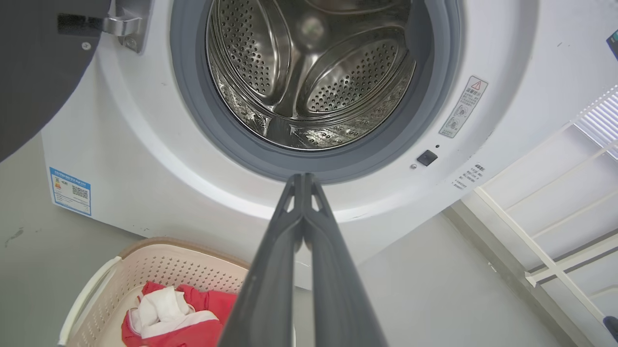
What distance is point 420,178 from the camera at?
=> Roughly 379mm
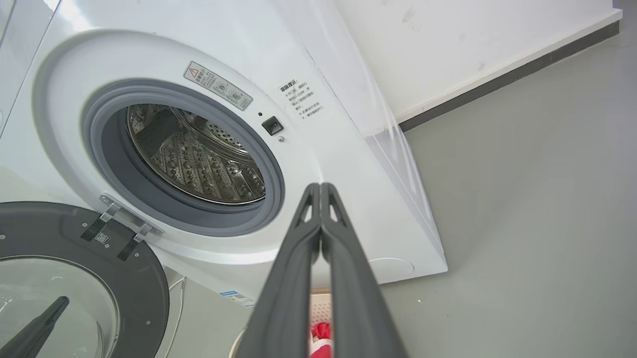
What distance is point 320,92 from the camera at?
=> Roughly 275mm
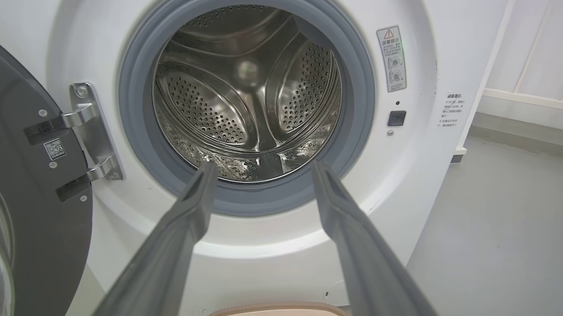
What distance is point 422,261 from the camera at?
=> Roughly 697mm
